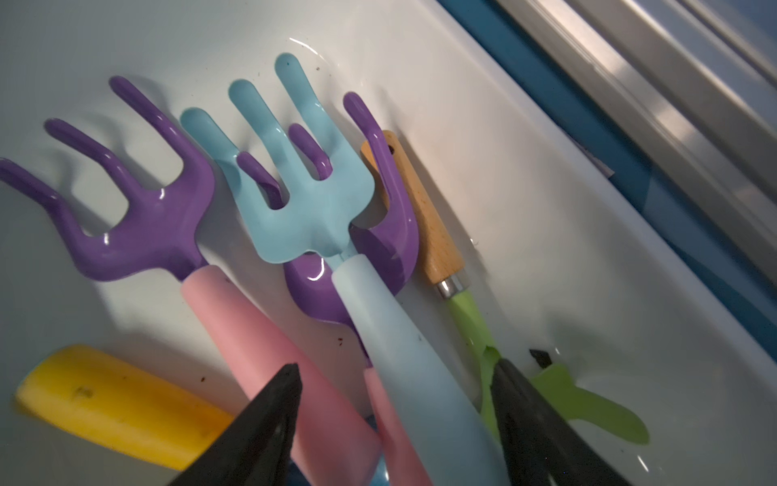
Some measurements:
how far left-right is the yellow handle @ column 113, row 404 relative to the hand Answer: That's 106 mm left.
how should the end effector move to reach the pale blue hand rake @ column 302, row 211, relative to itself Answer: The fingertips need to go 41 mm left, 39 mm up and 59 mm forward.
Please report the distance between the lens and the purple hand rake @ column 139, row 227. Answer: Its depth is about 125 mm.
Which way must you shift to be aligned with the purple hand rake @ column 139, row 227: left or right? Answer: Left for the purple hand rake @ column 139, row 227.
Determine the vertical component, in the gripper camera image, of the purple hand rake @ column 139, row 227's offset from the gripper's pointing line. Answer: 35 mm up.
